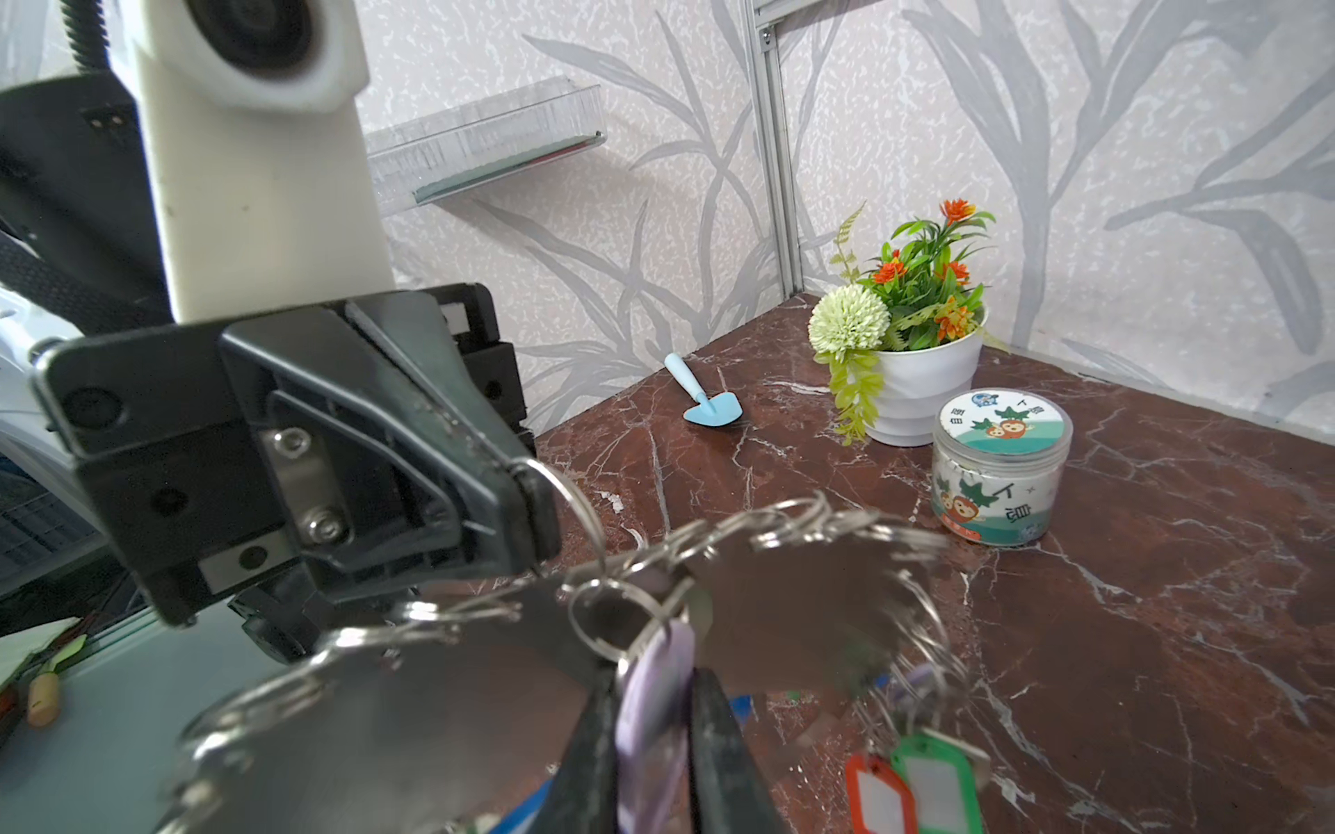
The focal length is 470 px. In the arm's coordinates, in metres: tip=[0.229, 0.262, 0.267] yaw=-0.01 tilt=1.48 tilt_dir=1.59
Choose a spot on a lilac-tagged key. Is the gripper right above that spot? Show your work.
Lilac-tagged key: pixel (651, 722)
Where the gripper would land: below the picture
Gap right in the picture ~ 0.005 m
Gap up in the picture ~ -0.013 m (measured parallel to the ground, though from here the point appears above the landing spot)
Picture right, in the arm's axes = (cos(yaw), sin(yaw)) = (cos(-0.01), sin(-0.01)) = (1.000, -0.010)
Picture up, in the arm's axes = (-sin(yaw), cos(yaw)) = (0.010, 1.000)
Move = gap right * picture right + gap up * picture up = 0.005 * (1.000, -0.010) + (-0.013) * (0.010, 1.000) = (0.005, -0.013) m
Goal = tip + move = (0.229, 0.262) + (0.005, -0.013) = (0.234, 0.249) m
Distance to move = sqrt(0.005**2 + (-0.013)**2) = 0.014 m
Lined up (within 0.02 m)? 0.014 < 0.02, so yes
